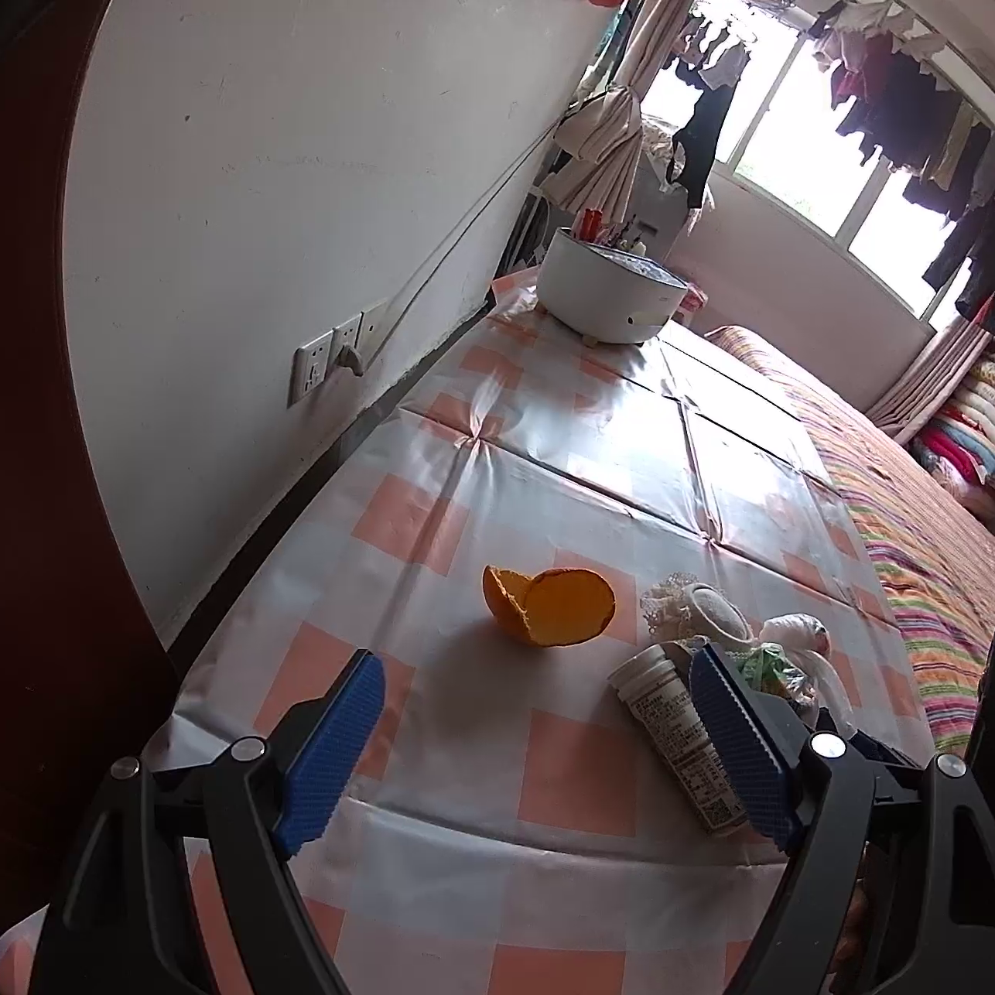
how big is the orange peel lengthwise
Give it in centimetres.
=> Approximately 6.3 centimeters
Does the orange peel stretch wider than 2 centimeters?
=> Yes
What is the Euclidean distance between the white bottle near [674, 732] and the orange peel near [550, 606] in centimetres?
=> Approximately 8.5 centimeters
